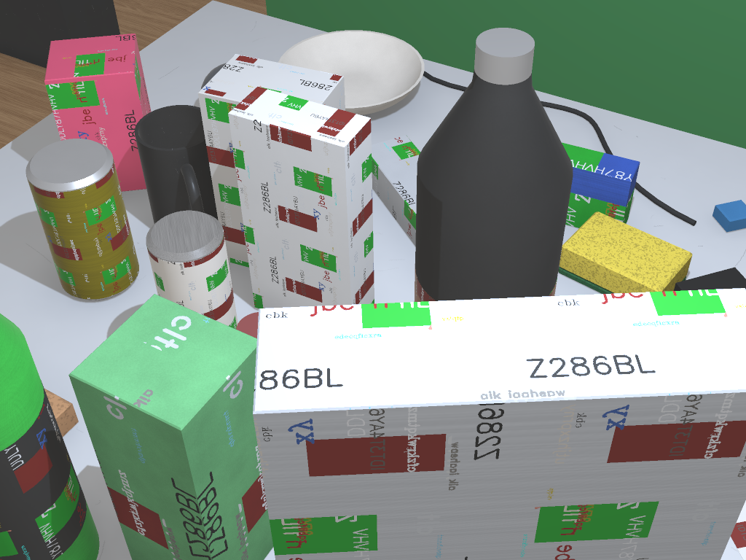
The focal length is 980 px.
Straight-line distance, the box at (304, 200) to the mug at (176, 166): 16.4 centimetres.
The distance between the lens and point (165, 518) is 56.5 centimetres.
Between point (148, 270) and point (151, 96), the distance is 27.7 centimetres.
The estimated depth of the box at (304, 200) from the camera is 69.4 centimetres.
